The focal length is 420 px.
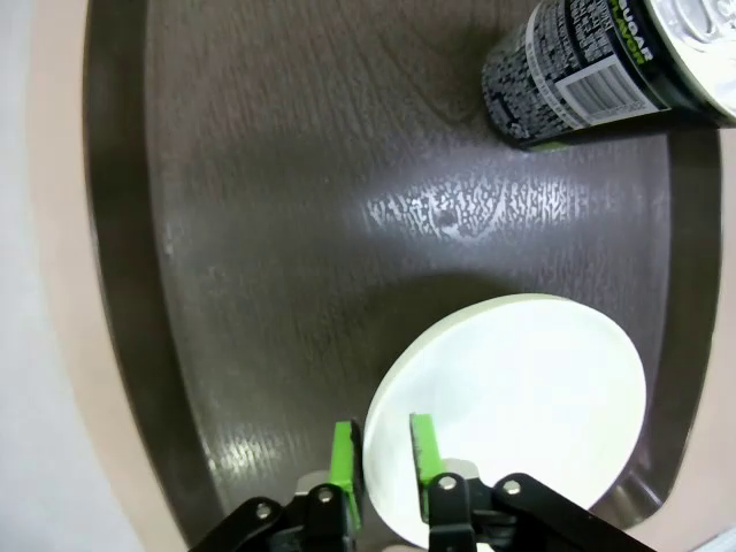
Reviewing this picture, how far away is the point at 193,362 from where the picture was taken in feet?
0.554

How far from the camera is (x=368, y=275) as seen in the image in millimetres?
167

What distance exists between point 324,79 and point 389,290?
88mm

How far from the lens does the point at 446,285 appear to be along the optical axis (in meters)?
0.174

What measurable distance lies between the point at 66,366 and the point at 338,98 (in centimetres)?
17.5

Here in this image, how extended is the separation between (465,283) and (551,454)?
84mm

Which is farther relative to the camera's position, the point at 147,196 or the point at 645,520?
the point at 645,520

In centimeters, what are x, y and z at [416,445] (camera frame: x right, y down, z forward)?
(1.7, 4.8, 11.7)

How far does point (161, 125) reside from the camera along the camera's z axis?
14.3 cm

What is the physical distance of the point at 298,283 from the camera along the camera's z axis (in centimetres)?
16.5

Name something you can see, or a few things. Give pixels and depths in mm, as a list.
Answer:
- Pepsi can (574, 64): 91 mm
- white bowl (518, 392): 149 mm

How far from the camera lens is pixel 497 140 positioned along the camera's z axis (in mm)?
160

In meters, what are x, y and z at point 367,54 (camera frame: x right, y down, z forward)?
(0.003, -0.090, 0.146)

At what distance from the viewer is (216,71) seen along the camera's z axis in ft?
0.470

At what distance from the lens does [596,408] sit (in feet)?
0.484

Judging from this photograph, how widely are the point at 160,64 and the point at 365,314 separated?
0.134 metres
